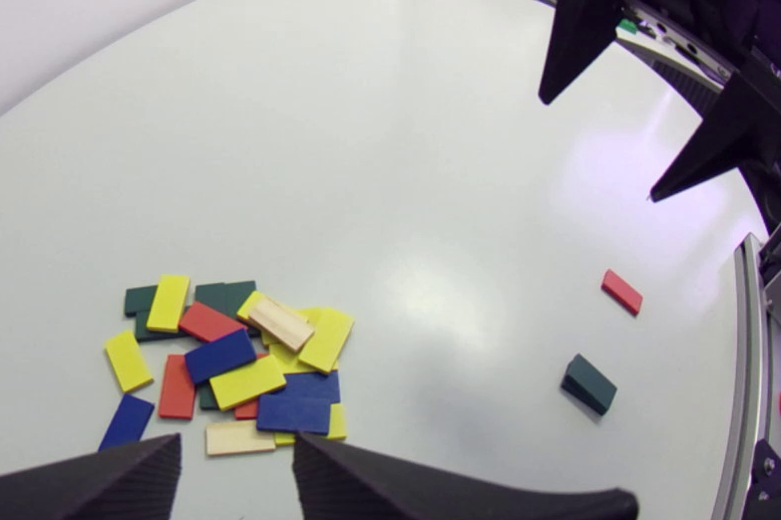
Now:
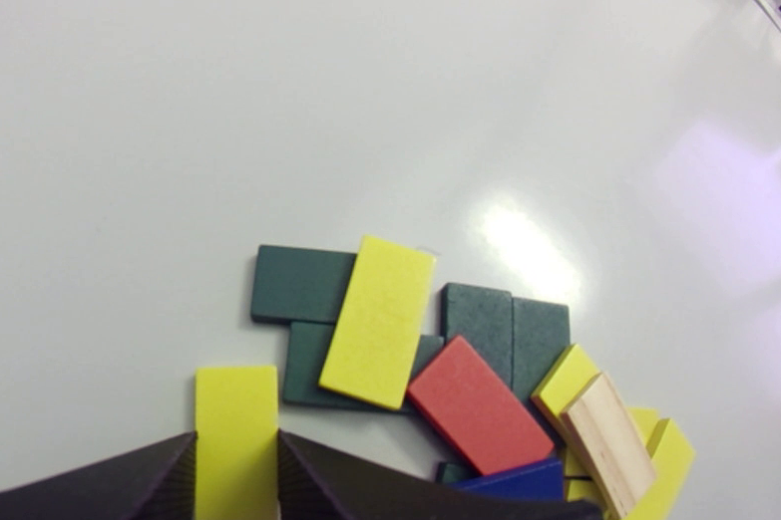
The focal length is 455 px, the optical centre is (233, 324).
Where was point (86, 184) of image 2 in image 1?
[57, 282]
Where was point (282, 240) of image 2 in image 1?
[135, 284]
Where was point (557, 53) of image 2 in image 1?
[274, 164]
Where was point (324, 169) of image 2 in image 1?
[150, 258]
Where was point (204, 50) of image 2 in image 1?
[100, 217]
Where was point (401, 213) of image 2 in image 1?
[180, 267]
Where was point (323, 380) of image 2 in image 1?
[148, 325]
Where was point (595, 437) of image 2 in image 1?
[267, 321]
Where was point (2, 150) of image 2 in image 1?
[15, 274]
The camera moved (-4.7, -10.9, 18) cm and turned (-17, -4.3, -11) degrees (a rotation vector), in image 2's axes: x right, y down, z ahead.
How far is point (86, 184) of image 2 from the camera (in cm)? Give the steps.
In image 1: (57, 282)
Lens distortion: too large to triangulate
Depth ~ 14.3 cm
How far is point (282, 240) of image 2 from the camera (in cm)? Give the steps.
In image 1: (135, 284)
Lens distortion: small
Corrected for the turn = (135, 284) rotated by (17, 4.3, 11) degrees = (188, 126)
Disparity in y = 126 - 240 = -114 px
Pixels from centre = 126 - 324 = -198 px
Depth = (focal length * move down - pixels from centre * move ahead) / disparity = (455 * (-10.9) - (-198) * 18) / (-114) = (-4959.5 - (-3564)) / (-114) = -1395.5 / (-114) = 12.2 cm
